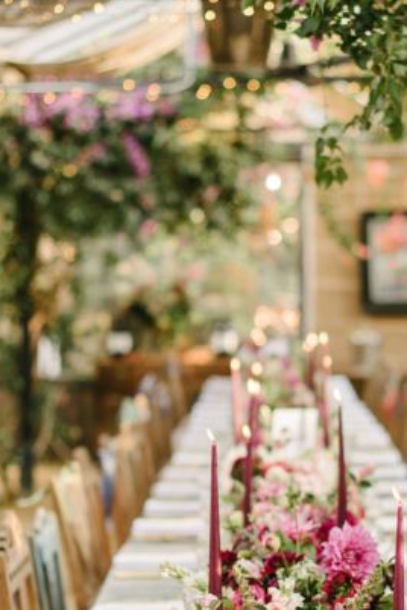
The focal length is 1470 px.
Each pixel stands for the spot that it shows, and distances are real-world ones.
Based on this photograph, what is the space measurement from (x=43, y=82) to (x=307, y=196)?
465 centimetres

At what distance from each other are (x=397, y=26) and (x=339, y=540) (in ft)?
4.57

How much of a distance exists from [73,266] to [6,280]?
3.18ft

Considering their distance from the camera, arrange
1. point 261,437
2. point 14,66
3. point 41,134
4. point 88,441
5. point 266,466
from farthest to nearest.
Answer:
1. point 88,441
2. point 41,134
3. point 14,66
4. point 261,437
5. point 266,466

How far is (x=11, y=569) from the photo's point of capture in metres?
3.50

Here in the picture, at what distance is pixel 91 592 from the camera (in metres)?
4.79

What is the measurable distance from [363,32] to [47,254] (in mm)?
8853

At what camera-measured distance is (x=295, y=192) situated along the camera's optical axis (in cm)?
1269

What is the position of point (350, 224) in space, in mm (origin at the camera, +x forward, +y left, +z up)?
(13405, -1330, 729)

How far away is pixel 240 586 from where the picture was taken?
254cm

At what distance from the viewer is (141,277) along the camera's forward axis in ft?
43.5

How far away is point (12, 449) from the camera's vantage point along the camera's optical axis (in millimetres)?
11646

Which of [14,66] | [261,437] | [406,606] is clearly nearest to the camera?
[406,606]

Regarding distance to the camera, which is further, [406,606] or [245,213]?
[245,213]

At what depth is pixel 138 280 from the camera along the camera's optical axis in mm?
13249

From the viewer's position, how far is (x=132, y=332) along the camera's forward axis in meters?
13.0

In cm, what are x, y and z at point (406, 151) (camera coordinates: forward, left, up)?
(1304, -179, 135)

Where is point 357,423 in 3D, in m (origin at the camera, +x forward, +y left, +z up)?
(8.10, -0.85, -0.65)

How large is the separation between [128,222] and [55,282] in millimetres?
796

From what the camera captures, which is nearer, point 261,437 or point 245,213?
point 261,437

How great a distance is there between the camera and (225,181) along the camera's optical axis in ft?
36.7

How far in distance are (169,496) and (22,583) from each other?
198cm

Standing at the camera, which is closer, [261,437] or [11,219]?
[261,437]
